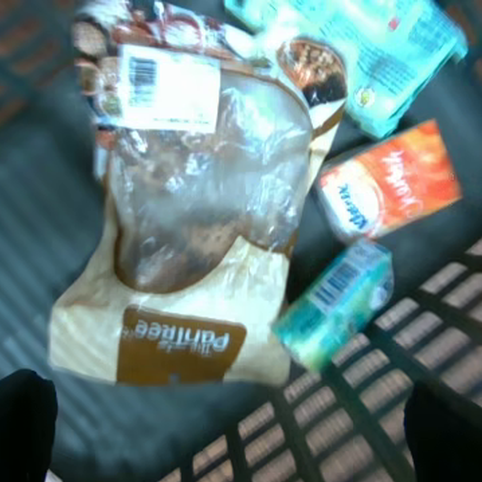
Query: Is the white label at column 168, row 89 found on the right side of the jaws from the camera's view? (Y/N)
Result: N
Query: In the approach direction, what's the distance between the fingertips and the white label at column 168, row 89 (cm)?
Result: Looks like 16.2 centimetres.
